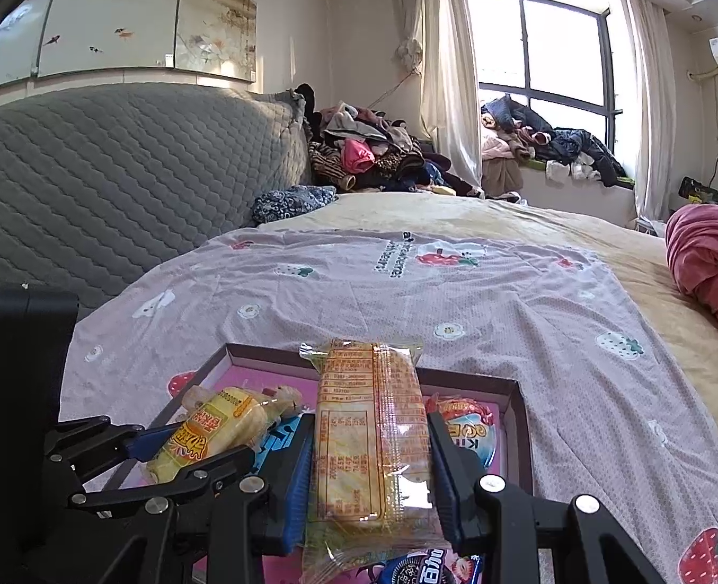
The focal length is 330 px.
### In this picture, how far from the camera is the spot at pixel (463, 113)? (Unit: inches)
79.6 inches.

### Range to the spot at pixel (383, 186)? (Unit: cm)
165.5 centimetres.

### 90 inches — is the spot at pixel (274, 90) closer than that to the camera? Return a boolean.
True

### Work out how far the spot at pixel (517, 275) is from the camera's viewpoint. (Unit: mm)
512 millimetres.

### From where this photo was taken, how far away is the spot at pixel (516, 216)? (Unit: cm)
105.2 centimetres.

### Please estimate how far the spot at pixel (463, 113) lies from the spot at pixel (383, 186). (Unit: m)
1.037 metres.

